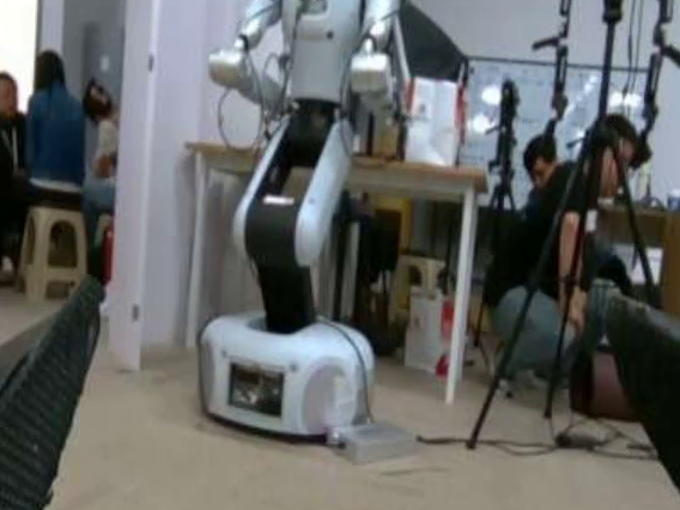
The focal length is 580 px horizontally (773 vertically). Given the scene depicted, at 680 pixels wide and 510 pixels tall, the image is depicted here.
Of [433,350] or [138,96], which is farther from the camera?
[433,350]

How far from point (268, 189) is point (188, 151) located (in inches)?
48.41

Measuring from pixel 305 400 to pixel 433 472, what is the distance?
0.417 meters

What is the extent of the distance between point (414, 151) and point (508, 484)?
137.4 centimetres

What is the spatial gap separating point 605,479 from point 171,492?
1.389 metres

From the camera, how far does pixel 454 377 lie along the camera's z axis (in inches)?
103.31

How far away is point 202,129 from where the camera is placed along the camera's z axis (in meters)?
3.177

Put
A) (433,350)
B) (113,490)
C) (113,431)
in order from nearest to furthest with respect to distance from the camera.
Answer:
(113,490) < (113,431) < (433,350)

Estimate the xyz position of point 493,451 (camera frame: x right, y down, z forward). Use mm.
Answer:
(529, 510, 2018)

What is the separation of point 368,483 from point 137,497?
0.614 metres

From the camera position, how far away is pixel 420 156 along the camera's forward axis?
2.773m

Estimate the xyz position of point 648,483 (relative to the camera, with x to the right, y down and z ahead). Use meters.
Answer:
(1.008, 0.561, 1.923)

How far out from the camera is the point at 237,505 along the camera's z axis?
134.0 centimetres

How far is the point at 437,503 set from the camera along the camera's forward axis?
1531mm

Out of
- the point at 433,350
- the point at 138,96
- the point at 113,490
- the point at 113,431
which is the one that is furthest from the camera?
the point at 433,350

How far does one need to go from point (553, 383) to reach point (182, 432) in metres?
1.605

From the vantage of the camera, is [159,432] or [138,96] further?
[138,96]

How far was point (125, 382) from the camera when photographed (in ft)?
7.213

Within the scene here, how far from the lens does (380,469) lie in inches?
66.95

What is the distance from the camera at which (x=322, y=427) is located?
70.16 inches

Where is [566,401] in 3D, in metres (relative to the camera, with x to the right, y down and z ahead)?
(1.129, 0.551, 2.947)

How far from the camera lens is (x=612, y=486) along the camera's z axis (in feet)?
6.060
